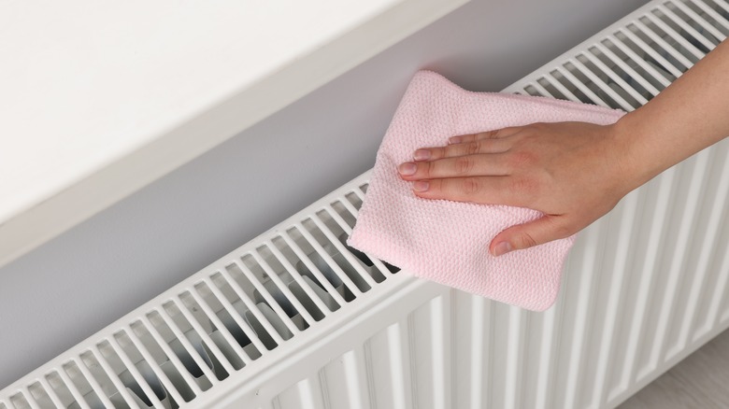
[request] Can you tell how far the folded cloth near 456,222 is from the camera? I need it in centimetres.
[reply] roughly 98.2 centimetres
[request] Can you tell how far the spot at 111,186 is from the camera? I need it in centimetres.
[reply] roughly 81.7 centimetres
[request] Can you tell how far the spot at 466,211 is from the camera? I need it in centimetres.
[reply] roughly 98.5 centimetres
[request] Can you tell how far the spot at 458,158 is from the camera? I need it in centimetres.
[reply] roughly 99.4 centimetres
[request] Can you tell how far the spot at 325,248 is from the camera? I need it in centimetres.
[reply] roughly 103.0 centimetres
